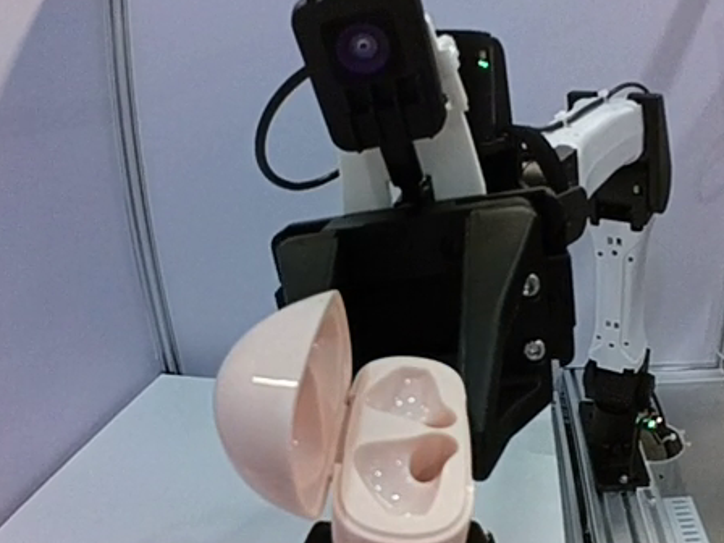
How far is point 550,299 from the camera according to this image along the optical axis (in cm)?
17.6

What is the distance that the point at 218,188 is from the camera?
36.06 inches

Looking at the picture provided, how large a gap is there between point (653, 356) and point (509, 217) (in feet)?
2.743

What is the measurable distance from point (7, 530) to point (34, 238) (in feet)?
1.347

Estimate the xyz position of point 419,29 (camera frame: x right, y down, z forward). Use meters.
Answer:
(0.015, -0.067, 0.143)

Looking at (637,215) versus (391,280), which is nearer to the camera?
(391,280)

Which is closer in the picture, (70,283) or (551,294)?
(551,294)

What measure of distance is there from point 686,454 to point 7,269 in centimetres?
95.2

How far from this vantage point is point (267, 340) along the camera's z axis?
0.288 ft

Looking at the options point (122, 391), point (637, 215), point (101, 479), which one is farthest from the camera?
point (122, 391)

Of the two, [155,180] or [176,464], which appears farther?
[155,180]

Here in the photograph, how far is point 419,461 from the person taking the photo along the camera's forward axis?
7.8 cm

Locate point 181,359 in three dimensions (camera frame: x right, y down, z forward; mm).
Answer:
(-362, 176, 1057)

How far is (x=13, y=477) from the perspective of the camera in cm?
63.0

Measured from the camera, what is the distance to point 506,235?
6.01 inches

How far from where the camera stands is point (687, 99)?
69.9 cm

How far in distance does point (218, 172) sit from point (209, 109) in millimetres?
109

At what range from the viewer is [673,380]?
2.611 ft

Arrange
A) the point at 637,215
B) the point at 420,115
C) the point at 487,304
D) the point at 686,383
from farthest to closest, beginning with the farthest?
the point at 686,383, the point at 637,215, the point at 420,115, the point at 487,304

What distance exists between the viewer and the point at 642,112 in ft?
1.425

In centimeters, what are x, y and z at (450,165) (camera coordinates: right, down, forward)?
(3.0, -3.7, 18.6)

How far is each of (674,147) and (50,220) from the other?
948 millimetres

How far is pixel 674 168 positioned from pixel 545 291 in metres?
0.722
